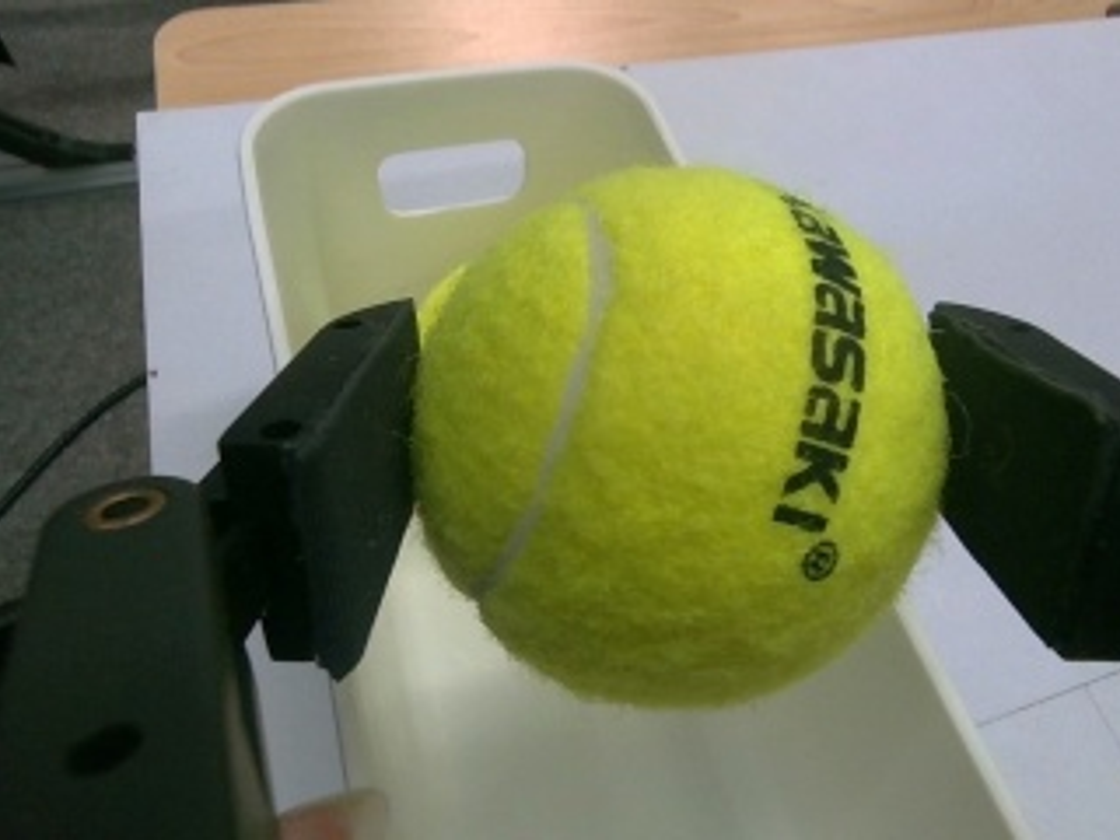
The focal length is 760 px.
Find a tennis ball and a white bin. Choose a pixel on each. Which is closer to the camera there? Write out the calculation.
Tennis ball: pixel (680, 428), depth ≈ 6.4 cm
White bin: pixel (841, 761), depth ≈ 15.7 cm
Compare the depths: 6.4 < 15.7
Closer: tennis ball
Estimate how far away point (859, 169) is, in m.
0.331
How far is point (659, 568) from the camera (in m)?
0.066
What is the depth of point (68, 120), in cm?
121.0
